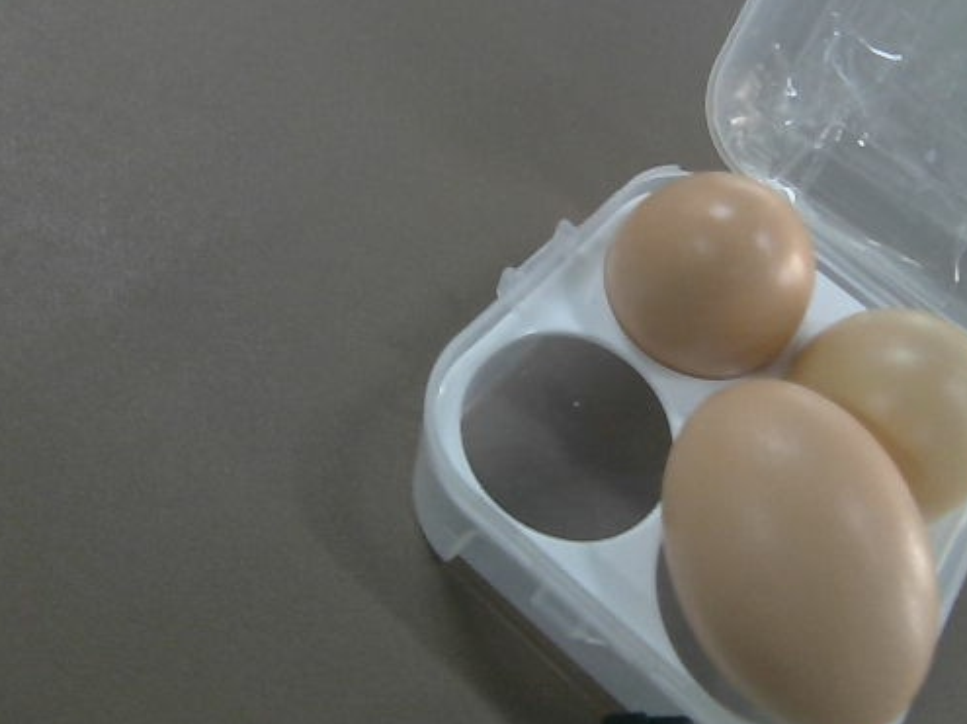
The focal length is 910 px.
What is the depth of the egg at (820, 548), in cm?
14.6
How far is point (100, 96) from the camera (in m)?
0.23
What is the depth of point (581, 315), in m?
0.19
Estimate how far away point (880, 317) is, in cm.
18.2
